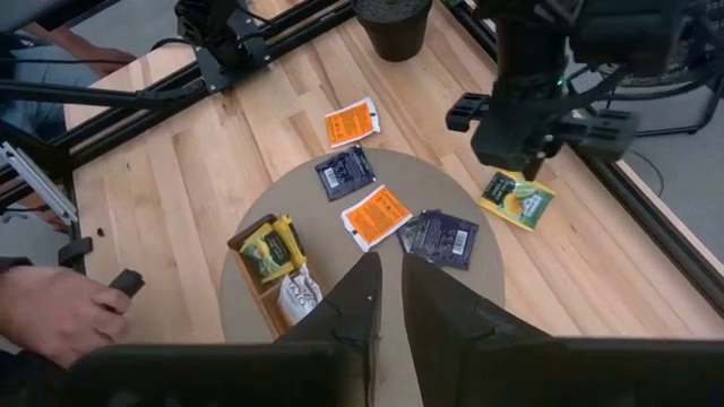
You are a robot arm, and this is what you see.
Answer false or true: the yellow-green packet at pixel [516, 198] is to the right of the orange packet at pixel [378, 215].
True.
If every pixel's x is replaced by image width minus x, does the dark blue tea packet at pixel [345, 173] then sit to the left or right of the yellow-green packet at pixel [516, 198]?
Right.
